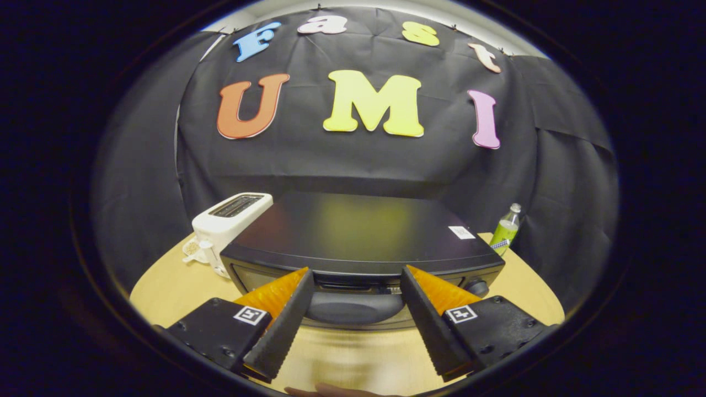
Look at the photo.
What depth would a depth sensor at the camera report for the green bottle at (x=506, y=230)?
Depth: 29.8 cm.

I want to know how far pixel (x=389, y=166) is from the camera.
The depth is 54.3 cm.

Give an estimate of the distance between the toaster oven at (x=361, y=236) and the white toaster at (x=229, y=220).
Best guess: 23.8 cm.

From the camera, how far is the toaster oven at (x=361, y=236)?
That's 19.4 cm.

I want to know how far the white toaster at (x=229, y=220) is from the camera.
The camera is 25.0 cm from the white toaster at (x=229, y=220).

